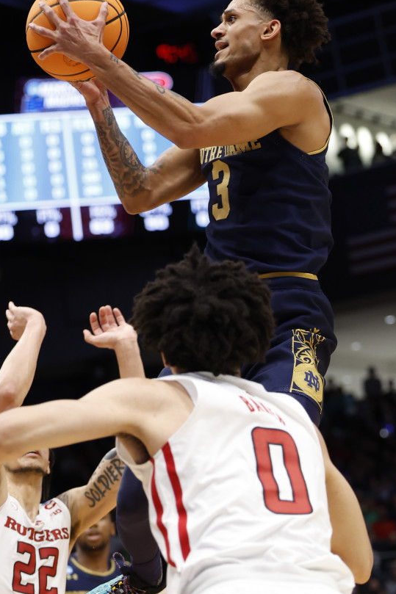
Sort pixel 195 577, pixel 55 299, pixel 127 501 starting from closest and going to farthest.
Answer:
pixel 195 577 → pixel 127 501 → pixel 55 299

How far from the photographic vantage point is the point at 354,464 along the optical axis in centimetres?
1999

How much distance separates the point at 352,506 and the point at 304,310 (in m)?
0.83

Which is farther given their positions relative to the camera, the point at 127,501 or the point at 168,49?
the point at 168,49

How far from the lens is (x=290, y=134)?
402 cm

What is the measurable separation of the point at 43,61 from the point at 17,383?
1.13m

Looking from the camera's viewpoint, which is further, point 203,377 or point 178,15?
point 178,15

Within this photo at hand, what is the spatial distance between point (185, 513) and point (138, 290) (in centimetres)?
1522

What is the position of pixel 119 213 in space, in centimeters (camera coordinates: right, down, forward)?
(-118, -126, 1672)

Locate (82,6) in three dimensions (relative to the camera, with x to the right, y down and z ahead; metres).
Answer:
(-0.41, -1.04, 4.00)

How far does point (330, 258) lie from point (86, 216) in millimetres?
5800

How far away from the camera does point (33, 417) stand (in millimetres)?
2672

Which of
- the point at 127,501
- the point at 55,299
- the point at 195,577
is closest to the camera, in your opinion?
the point at 195,577

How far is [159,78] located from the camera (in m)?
17.1

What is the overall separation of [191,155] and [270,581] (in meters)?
2.21

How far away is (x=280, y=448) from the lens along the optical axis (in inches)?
114

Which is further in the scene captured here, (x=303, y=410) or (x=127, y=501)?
(x=127, y=501)

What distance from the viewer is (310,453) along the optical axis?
2.95 m

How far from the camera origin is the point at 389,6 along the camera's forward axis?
20.6 meters

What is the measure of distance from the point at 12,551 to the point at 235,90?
6.66 feet

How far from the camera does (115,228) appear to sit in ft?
54.9

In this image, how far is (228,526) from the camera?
272 cm

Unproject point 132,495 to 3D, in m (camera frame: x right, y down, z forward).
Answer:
(-0.22, 0.66, 3.66)
